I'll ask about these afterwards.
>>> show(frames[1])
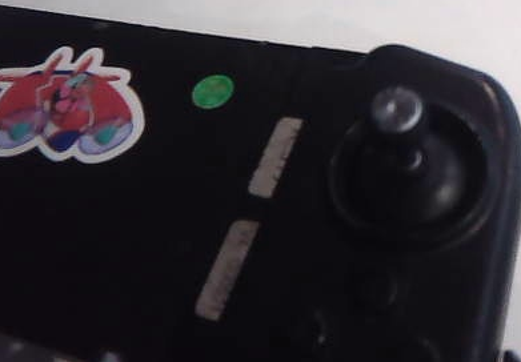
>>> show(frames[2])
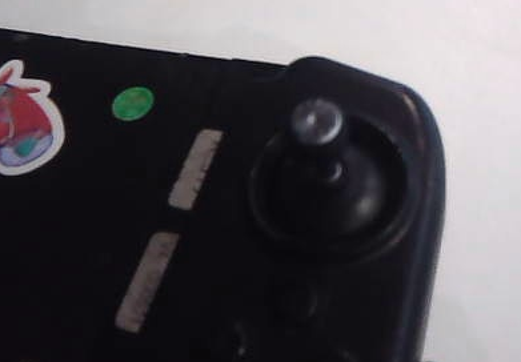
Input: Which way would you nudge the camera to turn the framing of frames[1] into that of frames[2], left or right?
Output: right
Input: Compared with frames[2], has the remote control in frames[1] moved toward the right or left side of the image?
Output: right
